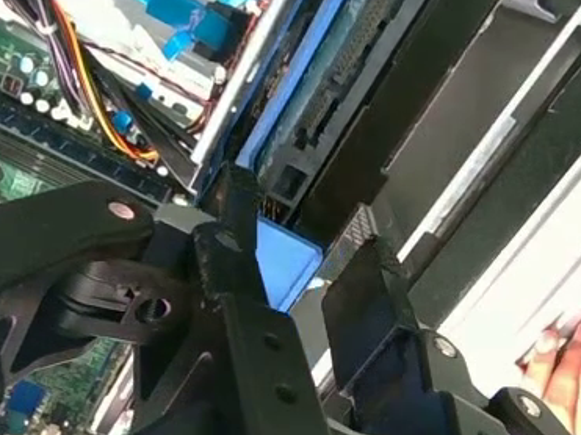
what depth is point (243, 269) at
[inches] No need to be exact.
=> 4 in.
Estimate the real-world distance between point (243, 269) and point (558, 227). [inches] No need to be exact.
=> 14 in.
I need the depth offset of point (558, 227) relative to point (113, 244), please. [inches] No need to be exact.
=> 12 in.
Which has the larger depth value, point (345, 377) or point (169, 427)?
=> Point (345, 377).
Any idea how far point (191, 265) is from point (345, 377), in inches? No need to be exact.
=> 2 in.
